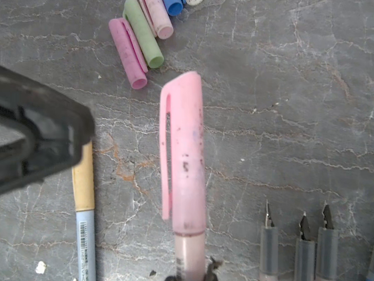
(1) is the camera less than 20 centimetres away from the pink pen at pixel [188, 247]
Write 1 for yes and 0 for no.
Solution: 1
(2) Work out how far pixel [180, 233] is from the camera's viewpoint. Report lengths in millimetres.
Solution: About 88 millimetres from the camera.
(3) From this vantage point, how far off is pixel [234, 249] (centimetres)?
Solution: Roughly 16 centimetres.
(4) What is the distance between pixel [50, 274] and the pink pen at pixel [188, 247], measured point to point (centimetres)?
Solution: roughly 15 centimetres
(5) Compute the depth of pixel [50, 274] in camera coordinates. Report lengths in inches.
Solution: Pixel [50, 274] sits about 7 inches away.
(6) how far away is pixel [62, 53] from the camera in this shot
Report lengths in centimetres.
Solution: Depth: 22 centimetres.
